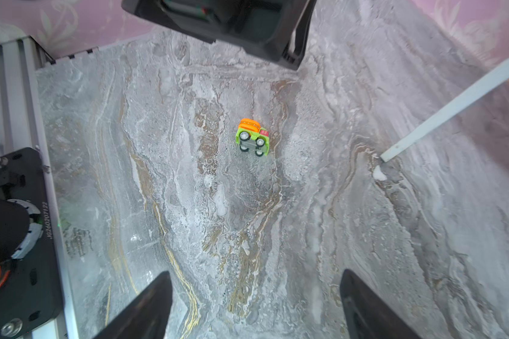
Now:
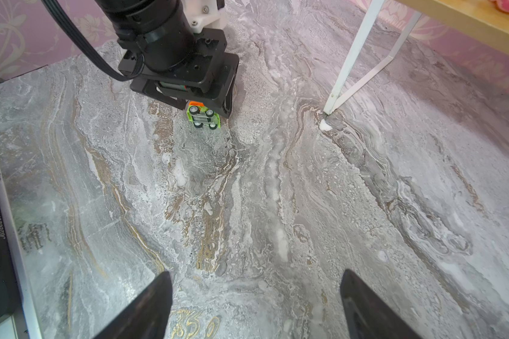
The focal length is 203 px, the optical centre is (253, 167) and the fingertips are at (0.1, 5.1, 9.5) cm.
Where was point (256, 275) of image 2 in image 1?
[287, 331]
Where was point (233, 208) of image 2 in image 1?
[271, 252]
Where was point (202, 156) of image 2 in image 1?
[244, 186]
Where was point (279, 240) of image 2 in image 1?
[314, 298]
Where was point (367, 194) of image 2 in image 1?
[414, 265]
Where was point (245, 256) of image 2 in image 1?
[277, 309]
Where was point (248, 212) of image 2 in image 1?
[285, 260]
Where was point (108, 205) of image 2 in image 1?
[148, 222]
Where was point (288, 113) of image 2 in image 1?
[340, 151]
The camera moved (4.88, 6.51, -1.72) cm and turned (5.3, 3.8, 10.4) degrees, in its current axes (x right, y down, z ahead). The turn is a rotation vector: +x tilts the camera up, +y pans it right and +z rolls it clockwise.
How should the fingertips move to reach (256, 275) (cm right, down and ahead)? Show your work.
Match in image 1: (287, 331)
Lens distortion: small
With the camera's turn undone = (287, 331) rotated by (-5.3, -3.8, -10.4) degrees = (308, 353)
Parallax in y = 353 - 275 = 78 px
Pixels from centre = 353 - 167 = 186 px
Depth = (focal length * move down - pixels from centre * move ahead) / parallax = (203 * 6.51 - 186 * (-1.72)) / 78 = (1321.53 - (-319.92)) / 78 = 1641.45 / 78 = 21.0 cm
Right of the camera: about 0.3 cm
Down from the camera: about 10.4 cm
From the fingertips = (right, down, depth) - fingertips = (0.3, 10.4, 21.0) - (0.1, 5.1, 9.5) = (0.2, 5.3, 11.5) cm
Would the fingertips close on that exact spot? no
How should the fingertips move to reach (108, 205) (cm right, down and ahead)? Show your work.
Match in image 1: (148, 222)
Lens distortion: small
With the camera's turn undone = (148, 222) rotated by (-5.3, -3.8, -10.4) degrees = (141, 266)
Parallax in y = 266 - 205 = 61 px
Pixels from centre = 266 - 167 = 99 px
Depth = (focal length * move down - pixels from centre * move ahead) / parallax = (203 * 6.51 - 99 * (-1.72)) / 61 = (1321.53 - (-170.28)) / 61 = 1491.81 / 61 = 24.5 cm
Right of the camera: about -17.6 cm
Down from the camera: about 4.2 cm
From the fingertips = (right, down, depth) - fingertips = (-17.6, 4.2, 24.5) - (0.1, 5.1, 9.5) = (-17.7, -0.9, 15.0) cm
Would the fingertips close on that exact spot? no
